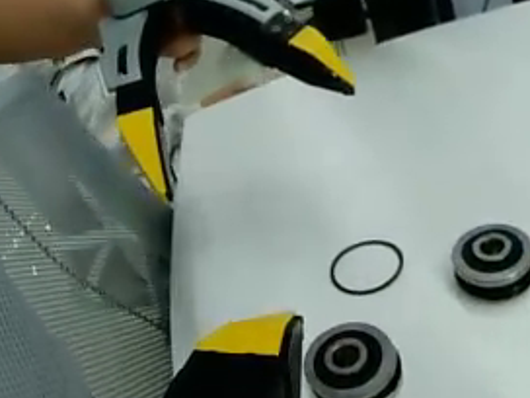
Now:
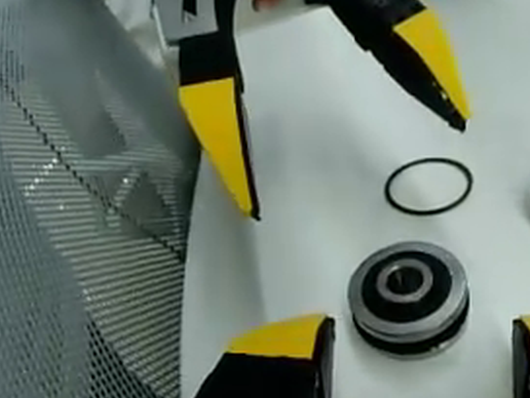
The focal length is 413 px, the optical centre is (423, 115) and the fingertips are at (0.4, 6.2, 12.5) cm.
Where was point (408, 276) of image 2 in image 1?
[347, 352]
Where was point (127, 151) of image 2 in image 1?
[98, 230]
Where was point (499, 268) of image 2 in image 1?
[428, 335]
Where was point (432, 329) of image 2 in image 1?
[369, 392]
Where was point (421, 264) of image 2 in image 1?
[358, 342]
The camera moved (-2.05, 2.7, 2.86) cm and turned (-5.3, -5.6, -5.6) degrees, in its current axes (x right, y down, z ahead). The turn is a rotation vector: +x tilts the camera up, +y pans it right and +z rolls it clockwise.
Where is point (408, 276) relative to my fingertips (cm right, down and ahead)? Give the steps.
Match in image 1: (347, 352)
Lens distortion: too large to triangulate
Depth by eye ~ 13.6 cm
Right of the camera ~ -0.5 cm
Down from the camera ~ 5.6 cm
From the fingertips = (right, down, depth) - fingertips = (-0.5, 5.6, 13.6) - (0.4, 6.2, 12.5) = (-0.9, -0.6, 1.1) cm
Would closing now pinch that exact spot? maybe
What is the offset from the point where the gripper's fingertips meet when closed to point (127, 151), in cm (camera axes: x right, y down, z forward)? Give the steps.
Match in image 1: (98, 230)
Lens distortion: too large to triangulate
Depth by eye ~ 22.3 cm
Right of the camera ~ -19.7 cm
Down from the camera ~ 2.4 cm
From the fingertips = (right, down, depth) - fingertips = (-19.7, 2.4, 22.3) - (0.4, 6.2, 12.5) = (-20.1, -3.8, 9.8) cm
Would closing now pinch that exact spot? no
